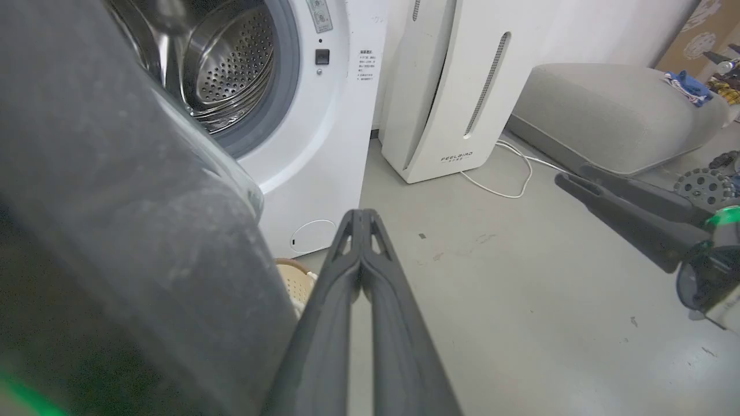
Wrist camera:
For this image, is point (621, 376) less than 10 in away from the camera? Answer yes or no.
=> No.
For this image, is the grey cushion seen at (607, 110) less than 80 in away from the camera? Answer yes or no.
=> Yes.
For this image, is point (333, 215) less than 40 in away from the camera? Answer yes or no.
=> Yes.
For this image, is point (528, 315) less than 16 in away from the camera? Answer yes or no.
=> No.
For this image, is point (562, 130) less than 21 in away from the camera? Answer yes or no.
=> No.
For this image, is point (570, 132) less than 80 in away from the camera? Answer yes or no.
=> Yes.
